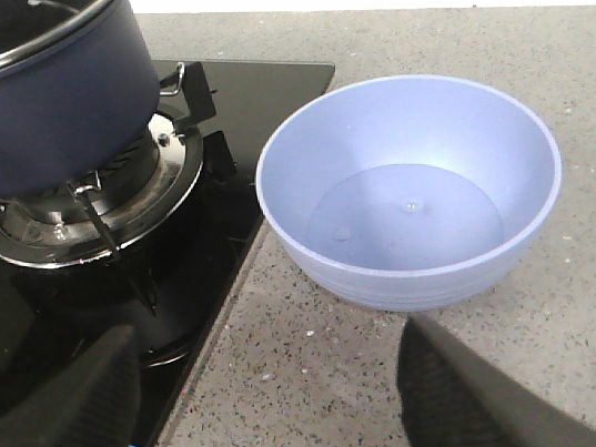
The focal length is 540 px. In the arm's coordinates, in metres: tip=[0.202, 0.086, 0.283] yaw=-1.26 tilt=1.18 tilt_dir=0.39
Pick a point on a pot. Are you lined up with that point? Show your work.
Pot: pixel (36, 83)
Where the gripper would land, going straight down: below the image
Offset right in the image ≈ -0.122 m
Offset up in the image ≈ 0.188 m
Image right, in the arm's axes = (cos(yaw), sin(yaw)) = (cos(-1.26), sin(-1.26)) = (0.306, -0.952)
Image up, in the arm's axes = (-sin(yaw), cos(yaw)) = (0.952, 0.306)
Move = offset right × image right + offset up × image up = -0.122 × (0.306, -0.952) + 0.188 × (0.952, 0.306) = (0.142, 0.174) m
Goal = tip + move = (0.202, 0.086) + (0.142, 0.174) = (0.344, 0.260) m
Distance to move = √(0.142² + 0.174²) = 0.225 m
Lined up (within 0.02 m)? 0.225 ≥ 0.02, so no
